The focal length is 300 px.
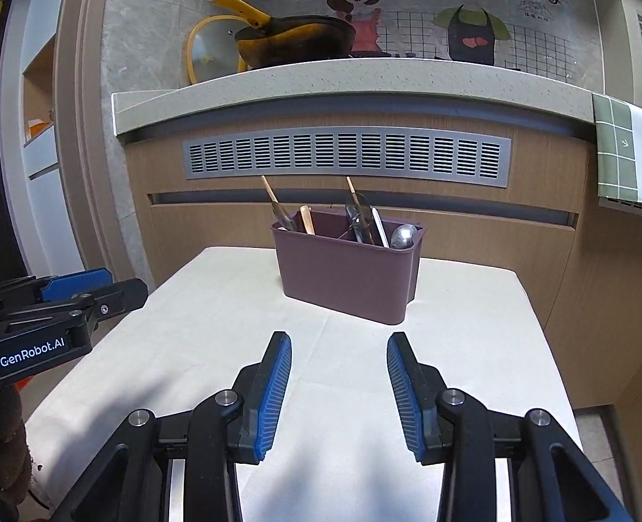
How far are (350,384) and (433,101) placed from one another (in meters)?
0.398

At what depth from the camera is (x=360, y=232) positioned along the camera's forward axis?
0.381m

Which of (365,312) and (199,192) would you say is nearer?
(365,312)

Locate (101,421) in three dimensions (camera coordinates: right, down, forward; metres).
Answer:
(-0.238, 0.169, 0.224)

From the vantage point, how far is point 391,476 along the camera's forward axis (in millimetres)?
187

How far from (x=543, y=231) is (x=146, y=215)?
2.744ft

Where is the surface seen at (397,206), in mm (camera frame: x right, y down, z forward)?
(126, -90, 479)

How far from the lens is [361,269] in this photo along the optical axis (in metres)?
0.341

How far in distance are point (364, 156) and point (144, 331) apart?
41.9cm

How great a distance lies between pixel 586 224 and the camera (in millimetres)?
368

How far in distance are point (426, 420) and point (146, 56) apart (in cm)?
88.6

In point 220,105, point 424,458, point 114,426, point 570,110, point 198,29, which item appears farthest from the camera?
point 198,29

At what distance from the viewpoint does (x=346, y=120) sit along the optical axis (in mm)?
432

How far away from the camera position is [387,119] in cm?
41.4

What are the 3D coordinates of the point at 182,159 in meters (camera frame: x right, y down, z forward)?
(-0.286, -0.205, 0.545)

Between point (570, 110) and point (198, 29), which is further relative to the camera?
point (198, 29)

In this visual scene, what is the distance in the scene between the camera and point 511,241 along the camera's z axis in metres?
0.431

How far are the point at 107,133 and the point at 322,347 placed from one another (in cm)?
64.9

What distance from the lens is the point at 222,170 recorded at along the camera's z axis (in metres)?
0.530

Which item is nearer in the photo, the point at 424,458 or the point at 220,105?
the point at 424,458

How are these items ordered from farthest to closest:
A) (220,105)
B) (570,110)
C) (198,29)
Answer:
(198,29) → (220,105) → (570,110)

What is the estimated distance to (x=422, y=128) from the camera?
1.325ft

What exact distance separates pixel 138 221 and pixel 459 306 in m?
0.727
